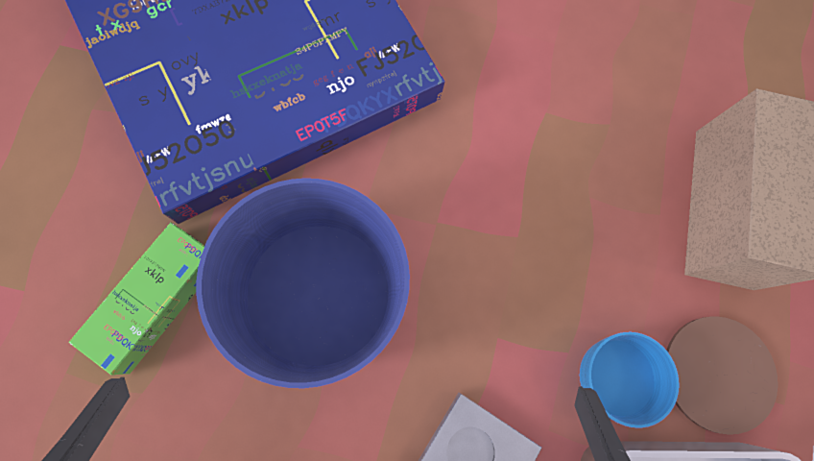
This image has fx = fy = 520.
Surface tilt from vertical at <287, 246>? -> 90°
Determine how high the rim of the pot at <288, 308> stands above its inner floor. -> 8cm
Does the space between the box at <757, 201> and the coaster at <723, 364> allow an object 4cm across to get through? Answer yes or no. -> no
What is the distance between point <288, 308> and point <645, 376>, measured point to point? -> 27cm
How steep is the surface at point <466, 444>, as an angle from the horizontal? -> 0°
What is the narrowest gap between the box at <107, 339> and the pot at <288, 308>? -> 2cm
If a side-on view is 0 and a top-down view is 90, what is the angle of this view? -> 76°
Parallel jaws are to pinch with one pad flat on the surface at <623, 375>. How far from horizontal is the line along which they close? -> 90°
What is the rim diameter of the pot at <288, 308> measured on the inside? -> 12cm
